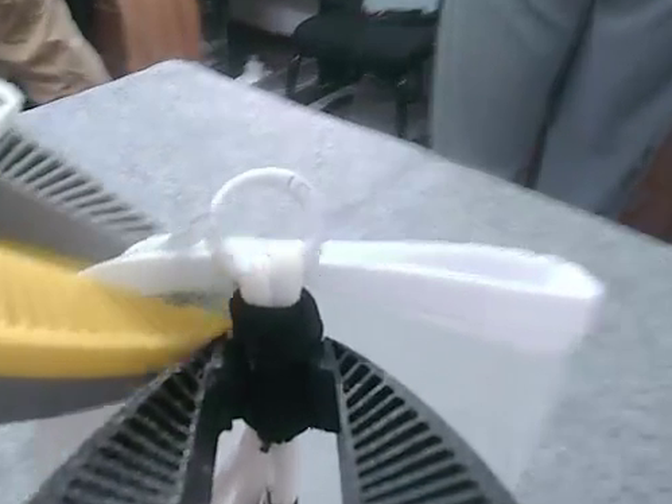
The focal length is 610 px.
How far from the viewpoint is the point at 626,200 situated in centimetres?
92.5

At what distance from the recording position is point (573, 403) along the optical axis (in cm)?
37.4

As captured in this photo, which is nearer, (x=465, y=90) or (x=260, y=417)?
(x=260, y=417)

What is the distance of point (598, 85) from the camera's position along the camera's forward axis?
802 millimetres

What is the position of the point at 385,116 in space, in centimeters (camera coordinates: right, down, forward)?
(15.2, -41.4, 187.4)

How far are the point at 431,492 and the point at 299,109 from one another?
1.979 ft

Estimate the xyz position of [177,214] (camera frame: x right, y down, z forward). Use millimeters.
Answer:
(-132, -31, 502)

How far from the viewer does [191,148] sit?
0.588 meters

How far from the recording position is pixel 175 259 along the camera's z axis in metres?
0.138

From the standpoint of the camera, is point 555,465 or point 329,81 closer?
point 555,465

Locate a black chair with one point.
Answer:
(360, 59)

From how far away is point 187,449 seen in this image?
9.6 centimetres

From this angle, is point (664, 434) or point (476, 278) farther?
point (664, 434)

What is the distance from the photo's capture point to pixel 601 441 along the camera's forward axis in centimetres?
35.5

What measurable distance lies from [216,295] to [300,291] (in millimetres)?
29

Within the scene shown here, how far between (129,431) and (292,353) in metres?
0.036

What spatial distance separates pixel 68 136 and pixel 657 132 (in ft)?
2.403

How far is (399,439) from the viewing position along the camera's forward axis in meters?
0.100
